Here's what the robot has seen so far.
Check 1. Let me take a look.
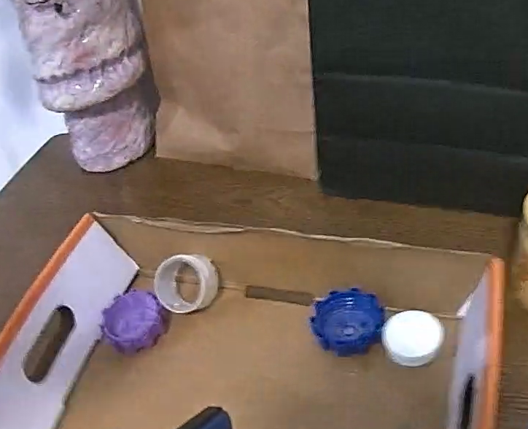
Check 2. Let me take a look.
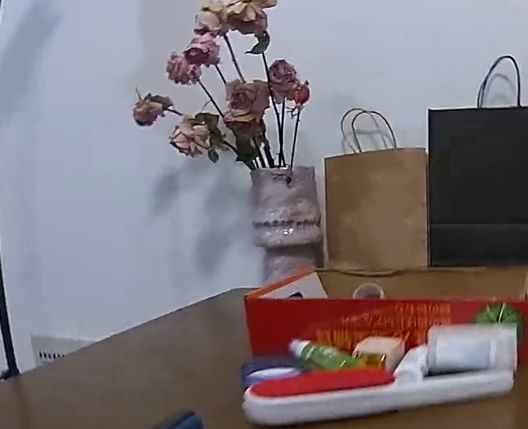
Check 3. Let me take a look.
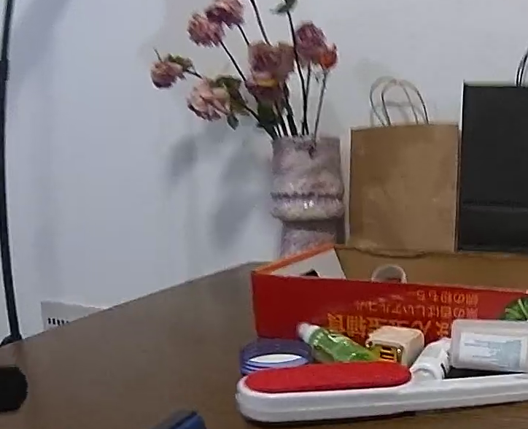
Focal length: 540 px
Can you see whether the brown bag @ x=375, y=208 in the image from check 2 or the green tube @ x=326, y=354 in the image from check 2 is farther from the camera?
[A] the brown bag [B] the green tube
A
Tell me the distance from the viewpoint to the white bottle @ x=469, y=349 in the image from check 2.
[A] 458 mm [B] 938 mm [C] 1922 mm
A
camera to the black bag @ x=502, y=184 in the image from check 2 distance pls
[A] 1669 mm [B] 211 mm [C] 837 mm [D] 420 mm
C
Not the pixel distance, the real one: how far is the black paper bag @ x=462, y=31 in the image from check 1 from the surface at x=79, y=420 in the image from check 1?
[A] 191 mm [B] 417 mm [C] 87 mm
B
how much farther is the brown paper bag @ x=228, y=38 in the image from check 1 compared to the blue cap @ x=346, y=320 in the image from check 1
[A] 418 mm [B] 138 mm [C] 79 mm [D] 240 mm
B
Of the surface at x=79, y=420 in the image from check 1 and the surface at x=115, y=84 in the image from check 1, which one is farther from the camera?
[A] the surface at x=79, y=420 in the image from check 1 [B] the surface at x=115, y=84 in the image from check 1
B
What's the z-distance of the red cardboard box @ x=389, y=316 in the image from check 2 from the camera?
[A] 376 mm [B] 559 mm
B
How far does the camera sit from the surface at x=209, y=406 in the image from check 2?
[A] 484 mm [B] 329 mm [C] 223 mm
A
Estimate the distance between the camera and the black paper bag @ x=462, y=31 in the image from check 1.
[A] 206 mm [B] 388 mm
B
